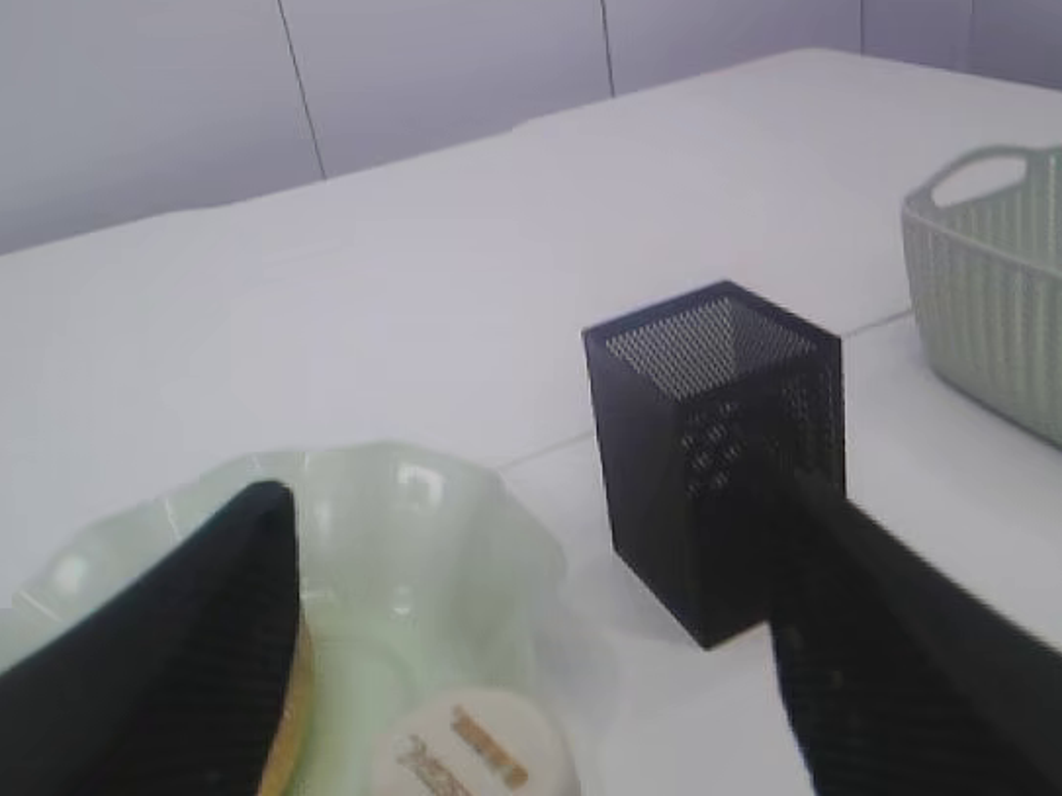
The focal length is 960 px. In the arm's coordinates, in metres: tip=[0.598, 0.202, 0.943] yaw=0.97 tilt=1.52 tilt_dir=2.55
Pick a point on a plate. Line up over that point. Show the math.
Plate: pixel (427, 570)
Spot straight below the gripper: (563, 780)
Gap right in the image ≈ -0.062 m
Gap up in the image ≈ 0.223 m
Image right, in the arm's axes = (cos(yaw), sin(yaw)) = (cos(0.97), sin(0.97)) = (0.565, 0.825)
Image up, in the arm's axes = (-sin(yaw), cos(yaw)) = (-0.825, 0.565)
Move = gap right · image right + gap up · image up = -0.062 · (0.565, 0.825) + 0.223 · (-0.825, 0.565) = (-0.219, 0.075) m
Target = tip + move = (0.598, 0.202) + (-0.219, 0.075) = (0.379, 0.277) m
Length of the move = √((-0.219)² + 0.075²) = 0.231 m
Lined up before the move (within 0.02 m)? 0.231 ≥ 0.02, so no
